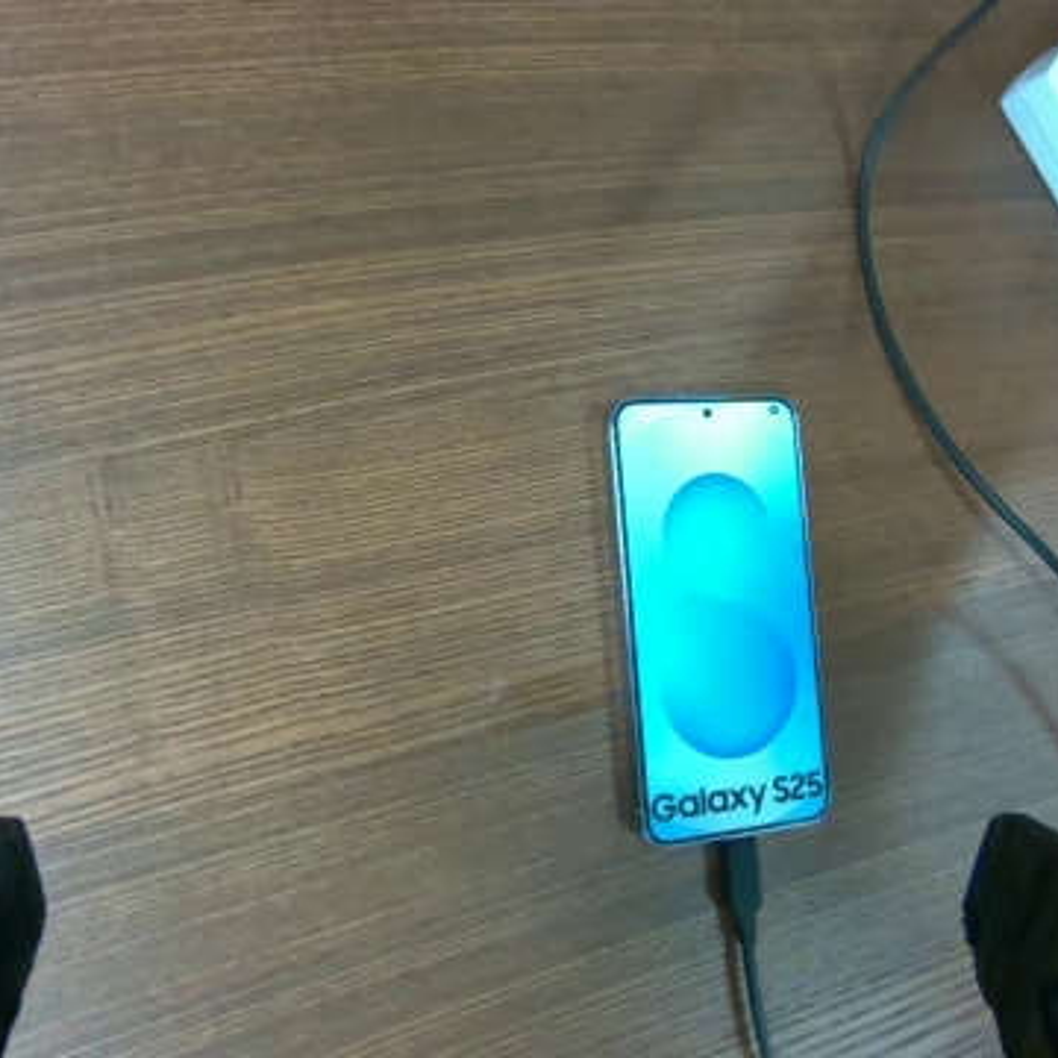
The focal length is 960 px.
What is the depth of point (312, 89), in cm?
30.2
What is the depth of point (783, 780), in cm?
31.9
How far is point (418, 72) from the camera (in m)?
0.31
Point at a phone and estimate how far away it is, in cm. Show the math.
Position in the image: (706, 454)
Opposite edges: (703, 401), (737, 834)
Size in the image = √((737 − 703)² + (834 − 401)²) = 434 px
Real size ≈ 14.5 cm
Distance from the camera = focal length × real size ÷ size in the image = 960 × 14.5 ÷ 434 = 32.1 cm
